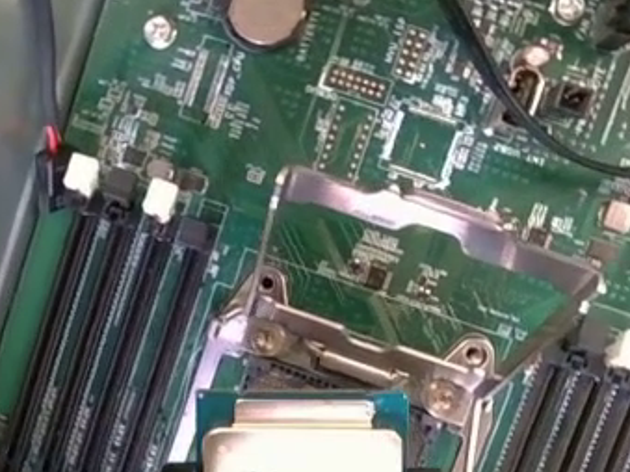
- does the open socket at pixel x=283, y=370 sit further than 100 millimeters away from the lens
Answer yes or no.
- yes
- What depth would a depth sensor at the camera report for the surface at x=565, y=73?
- around 190 millimeters
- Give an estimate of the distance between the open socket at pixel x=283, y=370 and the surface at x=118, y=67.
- around 90 millimeters
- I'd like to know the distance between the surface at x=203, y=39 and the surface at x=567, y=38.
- around 91 millimeters
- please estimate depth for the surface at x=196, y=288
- around 189 millimeters
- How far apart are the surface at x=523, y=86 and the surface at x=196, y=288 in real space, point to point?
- around 94 millimeters
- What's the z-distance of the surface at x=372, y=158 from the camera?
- around 190 millimeters
